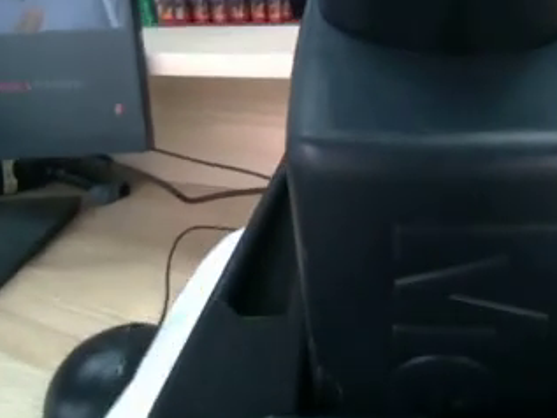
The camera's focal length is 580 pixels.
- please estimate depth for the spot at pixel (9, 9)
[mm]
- 484 mm.
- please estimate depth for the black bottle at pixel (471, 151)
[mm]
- 49 mm.
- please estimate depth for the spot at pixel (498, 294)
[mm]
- 57 mm.
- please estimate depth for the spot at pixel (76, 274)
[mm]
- 533 mm.
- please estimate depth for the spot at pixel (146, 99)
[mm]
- 486 mm.
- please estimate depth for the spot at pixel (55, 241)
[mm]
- 590 mm.
